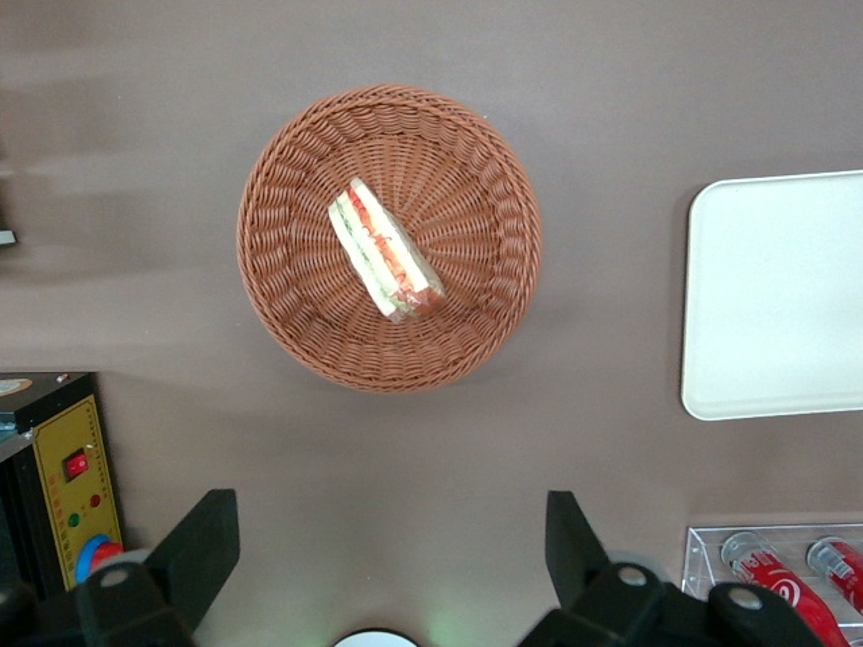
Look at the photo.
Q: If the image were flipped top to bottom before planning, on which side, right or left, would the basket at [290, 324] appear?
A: left
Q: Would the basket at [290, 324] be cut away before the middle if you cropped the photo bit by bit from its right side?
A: no
